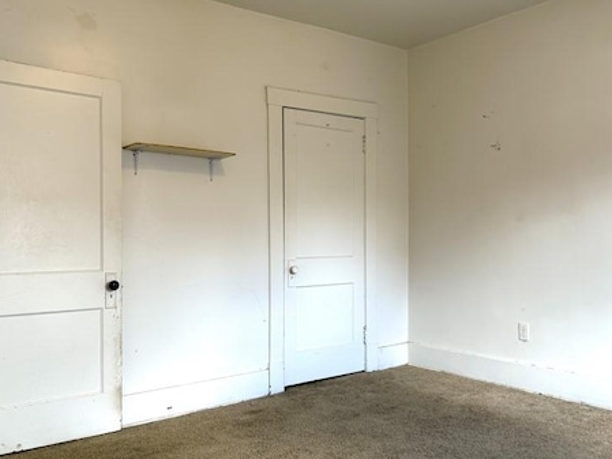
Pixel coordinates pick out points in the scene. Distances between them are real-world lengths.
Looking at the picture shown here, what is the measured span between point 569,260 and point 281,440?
7.22 feet

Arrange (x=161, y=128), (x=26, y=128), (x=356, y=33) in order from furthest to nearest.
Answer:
(x=356, y=33)
(x=161, y=128)
(x=26, y=128)

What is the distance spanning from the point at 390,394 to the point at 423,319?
0.99 m

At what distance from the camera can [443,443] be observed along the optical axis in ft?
10.0

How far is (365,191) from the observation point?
15.5 ft

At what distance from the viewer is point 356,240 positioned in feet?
15.4

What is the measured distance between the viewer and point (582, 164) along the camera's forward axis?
3709mm

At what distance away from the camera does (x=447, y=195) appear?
15.2 ft

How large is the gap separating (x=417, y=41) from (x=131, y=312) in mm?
3076

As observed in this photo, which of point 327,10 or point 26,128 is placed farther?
point 327,10

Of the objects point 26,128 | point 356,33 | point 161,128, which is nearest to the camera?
point 26,128

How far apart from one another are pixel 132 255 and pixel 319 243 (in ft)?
4.71

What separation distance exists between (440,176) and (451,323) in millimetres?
1198

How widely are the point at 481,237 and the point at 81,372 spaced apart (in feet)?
9.46

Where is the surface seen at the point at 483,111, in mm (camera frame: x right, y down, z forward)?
(1352, -904, 4363)

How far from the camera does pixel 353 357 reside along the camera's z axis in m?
4.65

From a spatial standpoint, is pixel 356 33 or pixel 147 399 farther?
pixel 356 33

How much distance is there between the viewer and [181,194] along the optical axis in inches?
151

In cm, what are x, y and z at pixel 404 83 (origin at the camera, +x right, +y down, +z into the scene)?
(85, -126, 500)

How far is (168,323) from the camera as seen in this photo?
375cm

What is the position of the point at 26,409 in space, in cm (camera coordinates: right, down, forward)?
(-146, 94, 315)

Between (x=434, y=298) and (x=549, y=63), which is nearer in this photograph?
(x=549, y=63)

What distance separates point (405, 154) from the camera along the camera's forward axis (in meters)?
5.00
